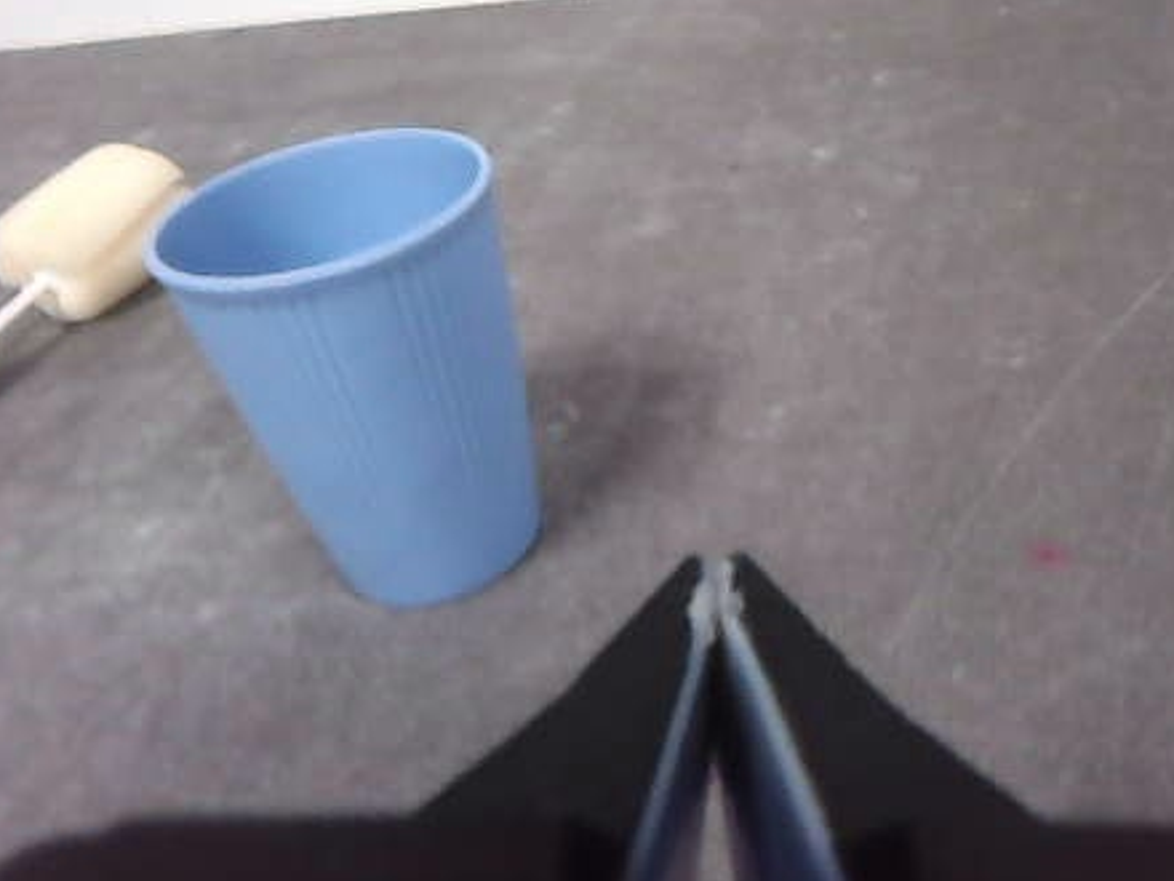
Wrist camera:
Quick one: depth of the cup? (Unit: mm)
255 mm
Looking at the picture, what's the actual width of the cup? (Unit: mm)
68 mm
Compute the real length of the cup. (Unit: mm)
123 mm
